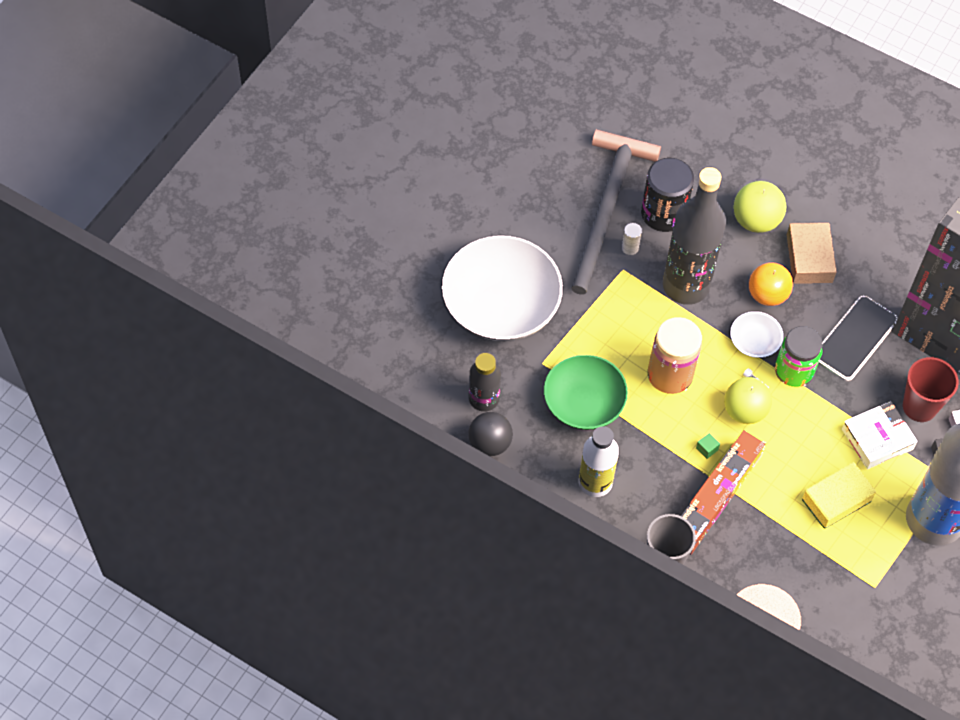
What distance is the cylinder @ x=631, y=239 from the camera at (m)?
approx. 2.96 metres

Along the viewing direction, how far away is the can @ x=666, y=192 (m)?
approx. 2.93 metres

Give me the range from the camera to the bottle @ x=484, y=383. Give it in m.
approx. 2.79 metres

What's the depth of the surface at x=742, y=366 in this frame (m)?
approx. 2.90 metres

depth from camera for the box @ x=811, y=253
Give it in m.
approx. 2.97 metres

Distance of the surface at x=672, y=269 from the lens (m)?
approx. 2.90 metres

